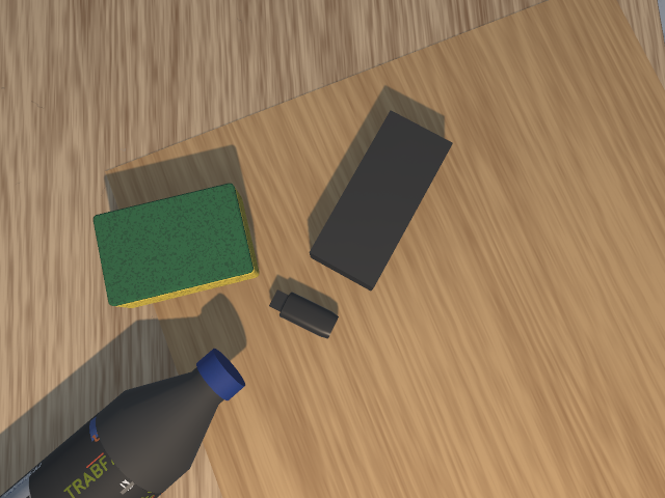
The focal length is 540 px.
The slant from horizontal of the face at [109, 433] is 27 degrees.
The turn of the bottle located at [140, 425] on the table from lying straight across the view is 41 degrees.
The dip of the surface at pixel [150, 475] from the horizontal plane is 38 degrees.
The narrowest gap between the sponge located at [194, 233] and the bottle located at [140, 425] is 0.04 meters.
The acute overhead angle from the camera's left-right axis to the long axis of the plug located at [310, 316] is 26 degrees.
